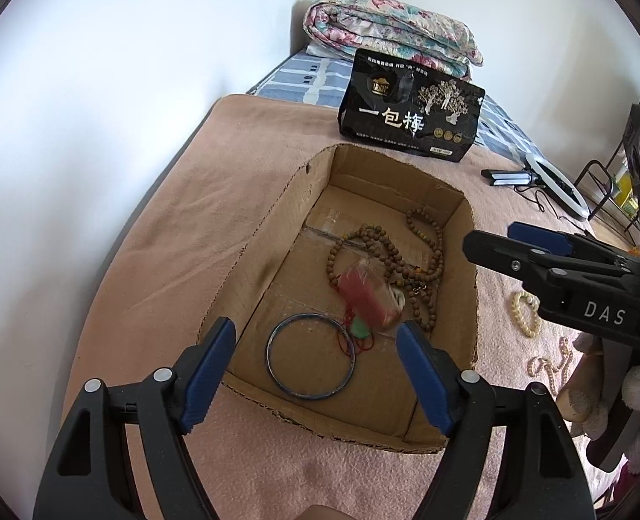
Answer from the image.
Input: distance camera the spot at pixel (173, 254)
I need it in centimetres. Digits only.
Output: 23.1
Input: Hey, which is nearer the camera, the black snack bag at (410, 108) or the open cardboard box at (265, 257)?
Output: open cardboard box
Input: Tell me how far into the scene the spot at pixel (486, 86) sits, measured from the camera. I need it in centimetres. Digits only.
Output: 109.5
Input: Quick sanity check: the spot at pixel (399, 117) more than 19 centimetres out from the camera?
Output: yes
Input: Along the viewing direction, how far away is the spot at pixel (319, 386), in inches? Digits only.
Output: 7.2
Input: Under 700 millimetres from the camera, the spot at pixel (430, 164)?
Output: yes
